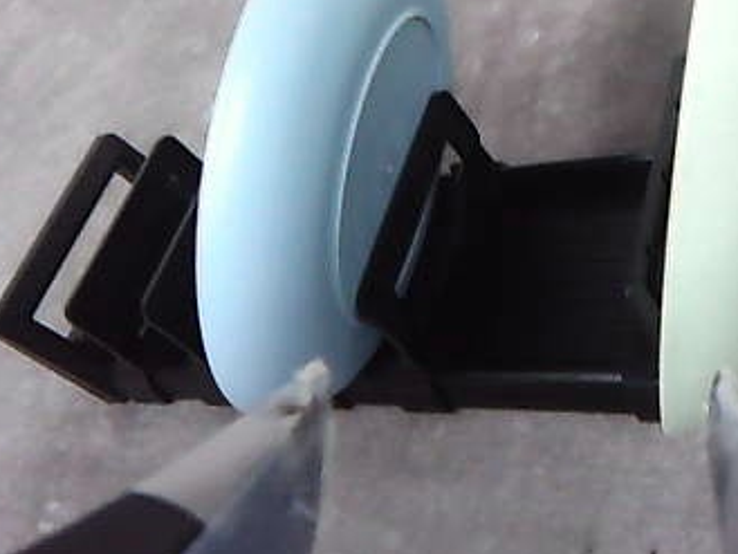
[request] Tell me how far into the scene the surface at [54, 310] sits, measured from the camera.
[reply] ~25.0 in
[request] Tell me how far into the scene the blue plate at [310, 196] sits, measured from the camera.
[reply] ~12.2 in
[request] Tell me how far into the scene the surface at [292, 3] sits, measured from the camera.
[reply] ~11.7 in
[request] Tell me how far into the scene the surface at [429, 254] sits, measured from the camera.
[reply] ~17.0 in
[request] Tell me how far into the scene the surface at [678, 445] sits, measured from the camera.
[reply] ~13.8 in
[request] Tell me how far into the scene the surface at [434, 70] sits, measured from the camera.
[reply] ~16.0 in
